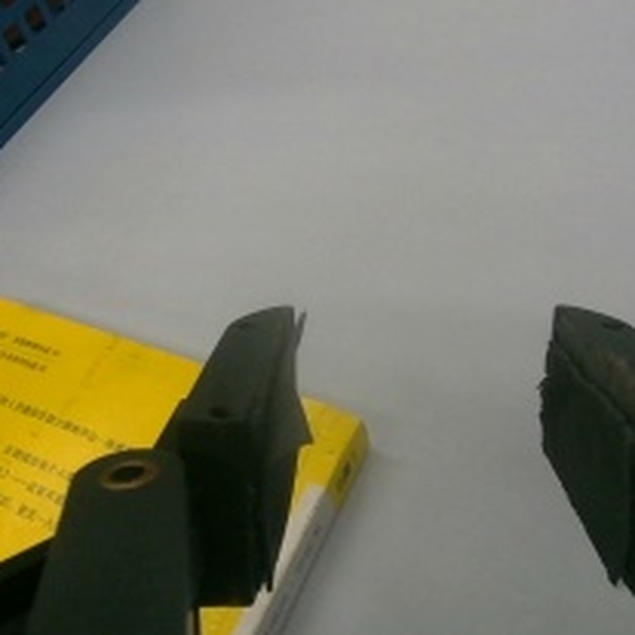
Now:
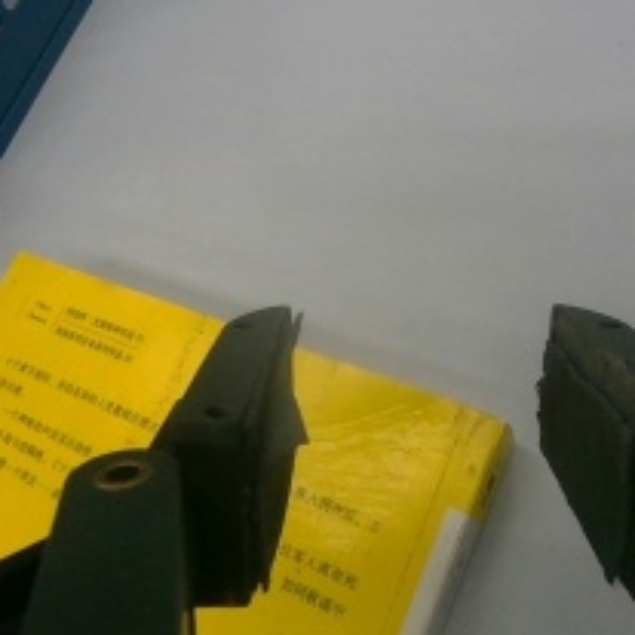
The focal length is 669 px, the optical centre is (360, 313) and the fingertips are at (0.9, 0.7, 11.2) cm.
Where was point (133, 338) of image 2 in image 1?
[49, 353]
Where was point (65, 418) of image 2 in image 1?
out of view
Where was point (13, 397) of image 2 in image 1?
out of view
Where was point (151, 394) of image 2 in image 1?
[62, 396]
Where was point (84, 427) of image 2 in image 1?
out of view
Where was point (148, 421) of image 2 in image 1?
[54, 418]
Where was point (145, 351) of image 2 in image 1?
[59, 363]
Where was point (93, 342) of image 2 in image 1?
[11, 355]
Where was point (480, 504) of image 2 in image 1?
[335, 493]
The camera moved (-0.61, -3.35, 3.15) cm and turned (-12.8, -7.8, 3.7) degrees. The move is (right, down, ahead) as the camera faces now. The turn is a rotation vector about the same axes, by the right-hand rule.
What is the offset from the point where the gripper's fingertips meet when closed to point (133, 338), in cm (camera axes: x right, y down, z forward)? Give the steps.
Same point in image 1: (49, 353)
Lens distortion: small
With the camera's turn undone = (49, 353) rotated by (12.8, 7.8, -3.7) degrees = (150, 221)
Parallax in y = 221 − 338 = -117 px
Pixels from centre = 221 − 313 = -92 px
Depth = (focal length × move down − pixels from centre × move ahead) / parallax = (669 × (-3.35) − (-92) × 3.15) / (-117) = (-2241.15 − (-289.8)) / (-117) = -1951.35 / (-117) = 16.7 cm
Right of the camera = (x − centre x) × depth / focal length = (133 − 360) × 16.7 / 669 = -5.7 cm
Down from the camera = (y − centre y) × depth / focal length = (338 − 313) × 16.7 / 669 = 0.6 cm
Offset = (right, down, depth) − fingertips = (-5.7, 0.6, 16.7) − (0.9, 0.7, 11.2) = (-6.6, -0.1, 5.5) cm
If I closed now, would that point be between the fingertips? no
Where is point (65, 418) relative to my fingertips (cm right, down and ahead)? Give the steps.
Same point in image 1: out of view, so can't triangulate
Depth by eye ≈ 16.1 cm
Right of the camera = (x − centre x) × depth / focal length = (65 − 360) × 16.1 / 669 = -7.1 cm
Down from the camera = (y − centre y) × depth / focal length = (418 − 313) × 16.1 / 669 = 2.5 cm
Offset = (right, down, depth) − fingertips = (-7.1, 2.5, 16.1) − (0.9, 0.7, 11.2) = (-8.0, 1.8, 4.9) cm
If I closed now, would that point be between the fingertips? no
